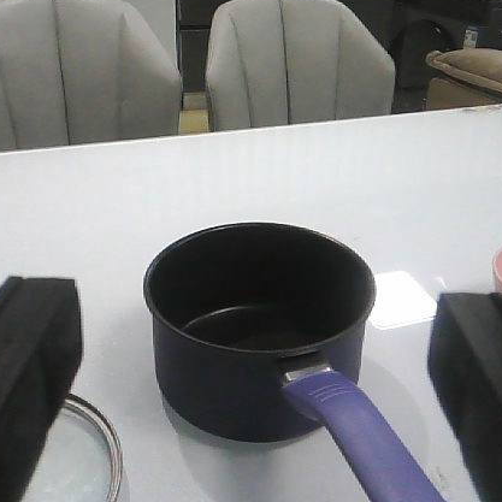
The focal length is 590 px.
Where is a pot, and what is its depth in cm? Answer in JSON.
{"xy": [261, 306], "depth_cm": 53.2}
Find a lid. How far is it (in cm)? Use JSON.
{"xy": [80, 462], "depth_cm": 39.1}
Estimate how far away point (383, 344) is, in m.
0.504
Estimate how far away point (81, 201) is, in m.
0.740
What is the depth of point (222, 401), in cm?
39.0
